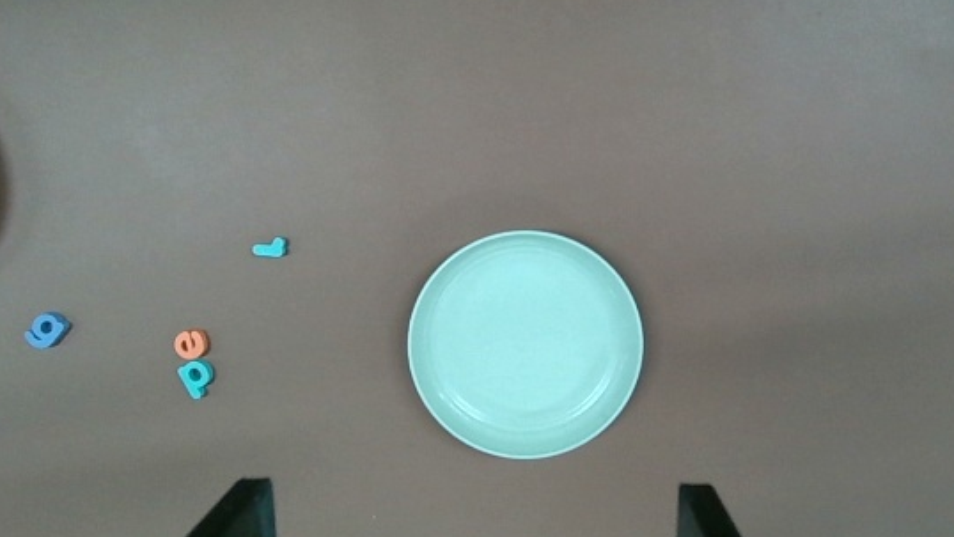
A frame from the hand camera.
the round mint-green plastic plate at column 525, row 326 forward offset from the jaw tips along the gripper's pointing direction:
16.9 in
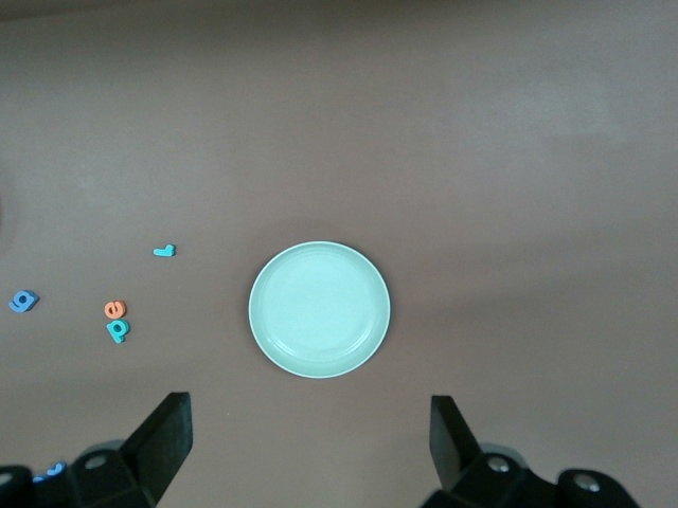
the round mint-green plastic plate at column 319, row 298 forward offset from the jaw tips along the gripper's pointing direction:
16.8 in
